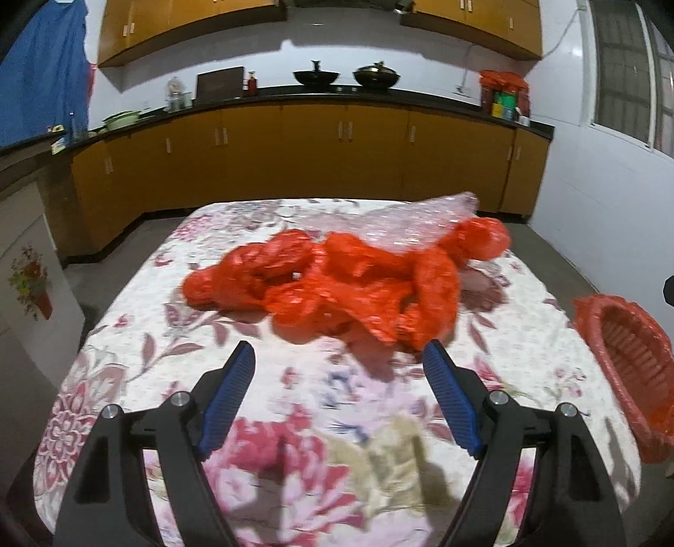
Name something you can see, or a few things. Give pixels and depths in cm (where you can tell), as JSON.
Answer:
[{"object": "flowered tablecloth", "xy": [298, 407], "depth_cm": 16.5}, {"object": "white cupboard", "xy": [23, 275]}, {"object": "basket", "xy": [638, 358]}, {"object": "clear plastic bag", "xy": [411, 219]}]

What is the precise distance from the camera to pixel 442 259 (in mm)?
209

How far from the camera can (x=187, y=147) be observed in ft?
4.54

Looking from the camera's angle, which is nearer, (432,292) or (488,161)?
(432,292)

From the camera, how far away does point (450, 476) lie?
4.70 inches

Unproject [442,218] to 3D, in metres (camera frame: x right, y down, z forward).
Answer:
(0.092, -0.049, 0.220)

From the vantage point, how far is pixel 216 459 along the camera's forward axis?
0.13m

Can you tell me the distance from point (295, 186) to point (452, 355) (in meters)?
1.56

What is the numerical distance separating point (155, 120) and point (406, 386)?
1.97 m

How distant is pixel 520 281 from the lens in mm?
288

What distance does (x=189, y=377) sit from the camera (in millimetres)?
176

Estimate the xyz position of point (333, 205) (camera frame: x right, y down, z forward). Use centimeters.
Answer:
(-0.7, -11.7, 44.8)

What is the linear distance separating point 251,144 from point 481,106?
1.81 metres

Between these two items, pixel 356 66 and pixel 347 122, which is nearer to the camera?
pixel 347 122

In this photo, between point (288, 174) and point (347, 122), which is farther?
point (288, 174)

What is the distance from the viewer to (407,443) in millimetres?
142

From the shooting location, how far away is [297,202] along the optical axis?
0.46 m

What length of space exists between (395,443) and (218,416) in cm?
12.2
